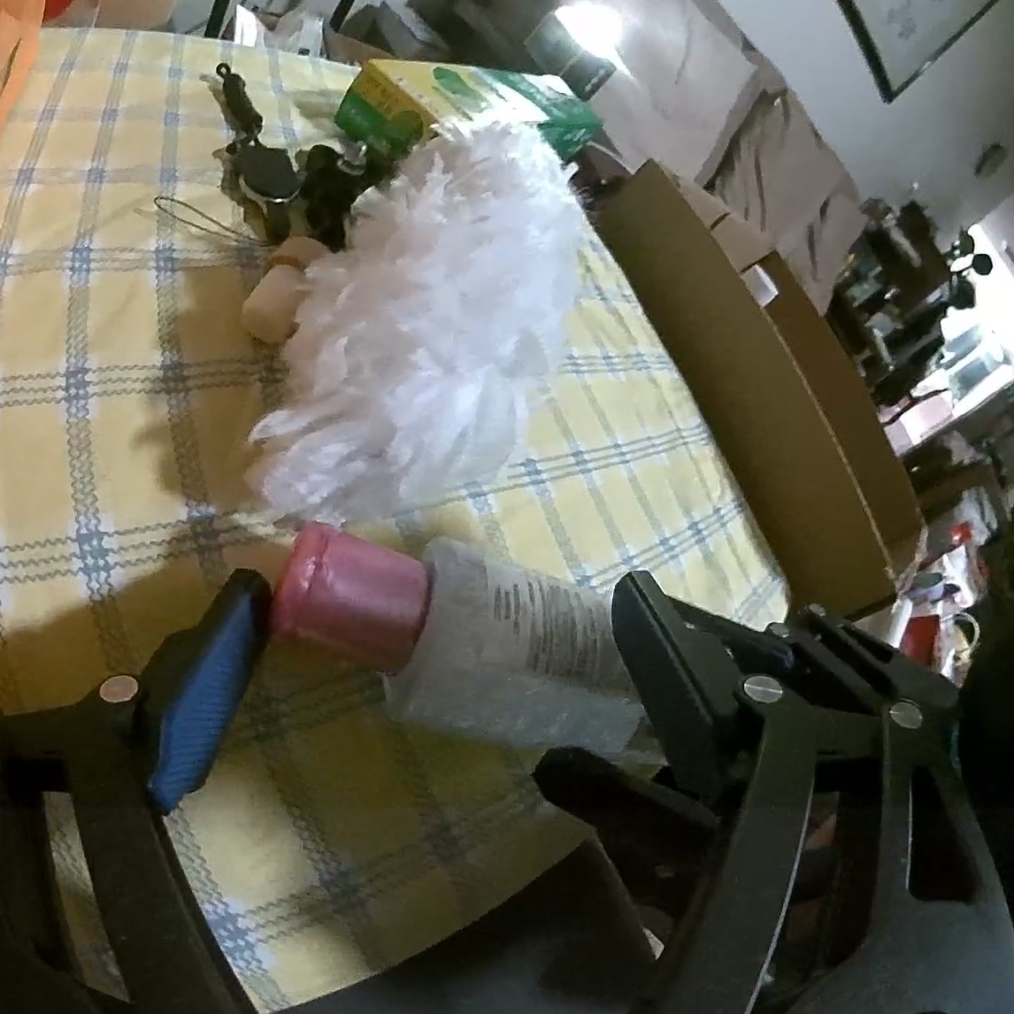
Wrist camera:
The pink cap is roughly 3.0 centimeters across.
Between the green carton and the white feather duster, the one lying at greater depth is the green carton.
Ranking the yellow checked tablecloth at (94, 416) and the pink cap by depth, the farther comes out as the yellow checked tablecloth.
